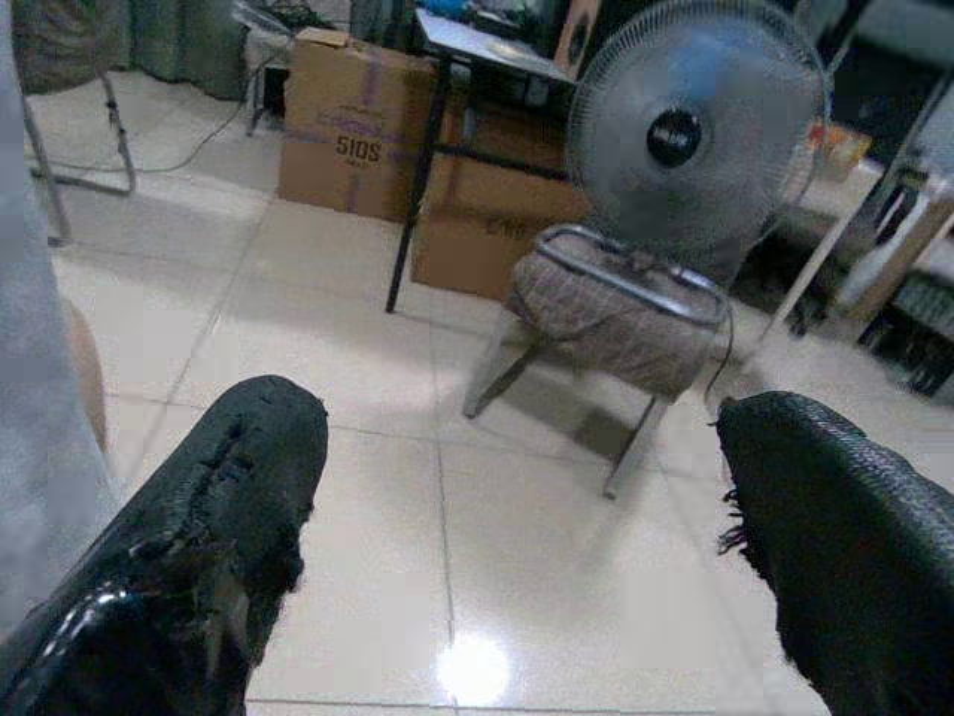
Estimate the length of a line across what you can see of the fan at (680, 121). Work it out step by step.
True span ≈ 44.8 cm
Edge pixels: (584, 76), (809, 181)
Span in pixels = √((809 - 584)² + (181 - 76)²) = 248 px
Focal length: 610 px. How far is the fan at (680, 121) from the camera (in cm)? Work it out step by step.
Depth = focal length × true span / span in pixels = 610 × 44.8 / 248 = 110.2 cm
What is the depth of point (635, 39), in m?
1.06
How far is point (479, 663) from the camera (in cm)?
91.0
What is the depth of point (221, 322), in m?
1.39
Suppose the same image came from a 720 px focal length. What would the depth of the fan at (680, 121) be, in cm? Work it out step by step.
Depth = focal length × true span / span in pixels = 720 × 44.8 / 248 = 130.1 cm
